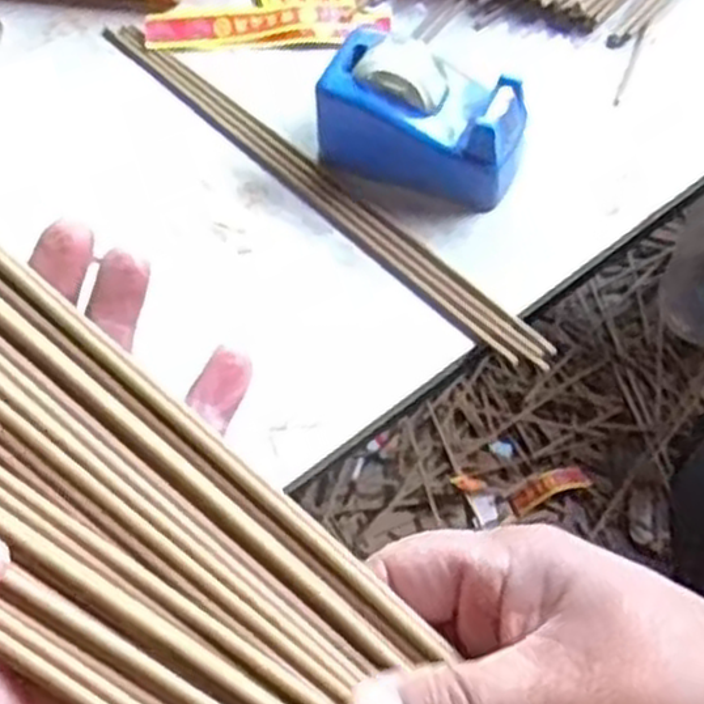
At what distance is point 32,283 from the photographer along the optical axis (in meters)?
0.267

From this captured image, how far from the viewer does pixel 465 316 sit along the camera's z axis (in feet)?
1.533

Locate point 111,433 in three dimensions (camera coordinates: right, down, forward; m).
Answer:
(-0.061, 0.021, 0.257)

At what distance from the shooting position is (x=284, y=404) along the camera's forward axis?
0.453 meters

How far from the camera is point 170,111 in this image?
545 millimetres

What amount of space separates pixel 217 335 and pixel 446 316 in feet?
0.352

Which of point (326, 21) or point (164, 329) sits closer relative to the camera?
point (164, 329)

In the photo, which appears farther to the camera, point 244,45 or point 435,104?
point 244,45

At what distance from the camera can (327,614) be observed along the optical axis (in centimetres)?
25.4

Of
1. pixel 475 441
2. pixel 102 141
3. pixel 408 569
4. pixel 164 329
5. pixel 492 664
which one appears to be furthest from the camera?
pixel 475 441

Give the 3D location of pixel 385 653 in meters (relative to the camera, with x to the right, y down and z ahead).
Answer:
(0.008, 0.076, 0.253)

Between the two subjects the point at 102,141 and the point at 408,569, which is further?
the point at 102,141

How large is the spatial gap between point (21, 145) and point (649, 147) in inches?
12.93

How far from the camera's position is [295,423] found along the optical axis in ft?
1.469

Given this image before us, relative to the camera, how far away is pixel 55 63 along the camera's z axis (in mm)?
574

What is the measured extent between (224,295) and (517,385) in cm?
49.0

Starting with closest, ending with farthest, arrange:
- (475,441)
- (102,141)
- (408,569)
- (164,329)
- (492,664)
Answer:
(492,664), (408,569), (164,329), (102,141), (475,441)

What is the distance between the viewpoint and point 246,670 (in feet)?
0.792

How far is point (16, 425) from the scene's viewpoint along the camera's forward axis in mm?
251

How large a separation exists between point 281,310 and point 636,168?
0.626ft

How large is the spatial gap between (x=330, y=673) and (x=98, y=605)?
5.8 cm

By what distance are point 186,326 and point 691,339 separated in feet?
1.929

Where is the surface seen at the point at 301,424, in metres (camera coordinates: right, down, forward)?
(-0.022, 0.032, 0.448)
